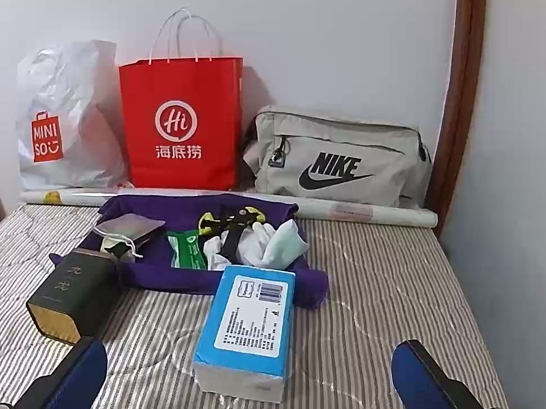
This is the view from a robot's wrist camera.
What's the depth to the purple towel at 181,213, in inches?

Around 24.5 in

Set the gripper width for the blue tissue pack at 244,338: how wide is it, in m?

Around 0.089 m

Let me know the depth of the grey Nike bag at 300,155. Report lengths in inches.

Around 25.0 in

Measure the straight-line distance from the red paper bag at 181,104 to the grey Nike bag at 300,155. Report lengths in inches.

Around 9.7 in

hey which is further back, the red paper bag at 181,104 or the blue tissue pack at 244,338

The red paper bag

